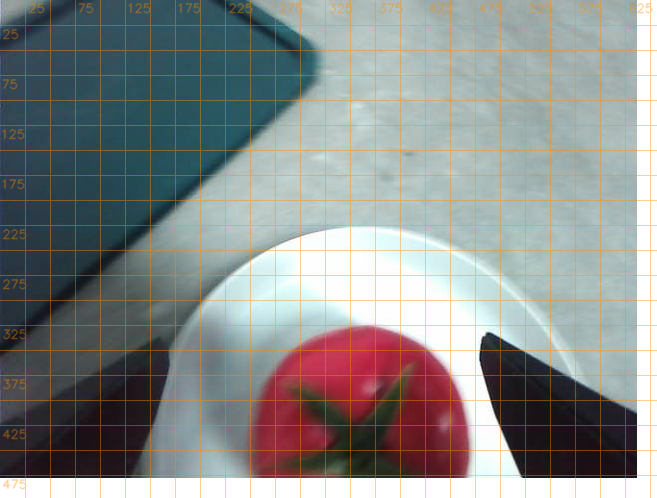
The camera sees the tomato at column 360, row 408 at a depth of 15.0 cm.
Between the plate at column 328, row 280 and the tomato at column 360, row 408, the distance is 8.8 cm.
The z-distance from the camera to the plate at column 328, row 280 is 23.0 cm.
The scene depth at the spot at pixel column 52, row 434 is 7.9 cm.
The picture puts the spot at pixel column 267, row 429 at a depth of 15.6 cm.
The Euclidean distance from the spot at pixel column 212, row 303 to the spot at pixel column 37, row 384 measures 8.1 cm.
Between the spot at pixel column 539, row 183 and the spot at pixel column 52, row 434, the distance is 28.2 cm.
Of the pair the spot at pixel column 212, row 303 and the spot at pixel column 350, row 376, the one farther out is the spot at pixel column 212, row 303.
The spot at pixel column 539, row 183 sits 28.3 cm from the camera.
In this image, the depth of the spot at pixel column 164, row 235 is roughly 23.5 cm.
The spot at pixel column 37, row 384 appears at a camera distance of 19.7 cm.
